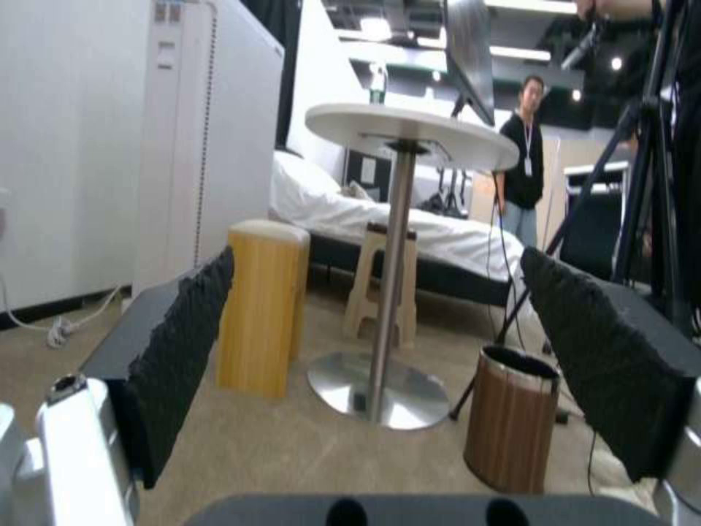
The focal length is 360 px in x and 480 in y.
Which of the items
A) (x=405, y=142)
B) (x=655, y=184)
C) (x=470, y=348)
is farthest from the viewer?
(x=470, y=348)

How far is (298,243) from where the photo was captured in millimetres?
1134

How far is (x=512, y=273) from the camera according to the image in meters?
2.097

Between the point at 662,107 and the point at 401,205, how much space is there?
732mm

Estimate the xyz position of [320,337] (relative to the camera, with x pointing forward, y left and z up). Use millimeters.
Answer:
(1774, 167, -283)

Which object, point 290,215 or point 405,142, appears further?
point 290,215

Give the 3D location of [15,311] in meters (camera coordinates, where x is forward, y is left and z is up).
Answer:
(1.277, 1.232, -0.137)

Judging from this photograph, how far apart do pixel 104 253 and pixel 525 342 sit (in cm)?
232.0

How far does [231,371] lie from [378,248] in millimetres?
981

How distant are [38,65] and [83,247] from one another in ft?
1.755

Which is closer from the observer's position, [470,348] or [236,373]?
[236,373]

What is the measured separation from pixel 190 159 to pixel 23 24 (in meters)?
0.627

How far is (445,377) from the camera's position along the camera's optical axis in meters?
1.606

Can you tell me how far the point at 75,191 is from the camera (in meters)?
1.424

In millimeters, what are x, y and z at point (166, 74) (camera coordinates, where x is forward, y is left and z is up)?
(1258, 669, 501)

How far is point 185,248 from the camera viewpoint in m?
1.291

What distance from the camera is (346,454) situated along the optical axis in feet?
3.199

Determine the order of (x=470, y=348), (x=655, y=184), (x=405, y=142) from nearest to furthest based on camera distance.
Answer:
(x=655, y=184)
(x=405, y=142)
(x=470, y=348)

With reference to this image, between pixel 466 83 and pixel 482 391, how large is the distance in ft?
2.148

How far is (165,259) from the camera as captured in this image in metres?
1.311

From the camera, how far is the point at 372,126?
1100 mm

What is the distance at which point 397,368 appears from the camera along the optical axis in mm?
1541

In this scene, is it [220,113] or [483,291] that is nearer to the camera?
[220,113]
